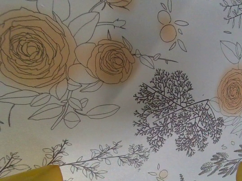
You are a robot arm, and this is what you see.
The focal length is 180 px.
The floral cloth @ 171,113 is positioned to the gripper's right.
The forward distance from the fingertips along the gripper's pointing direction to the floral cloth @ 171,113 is 2 in.
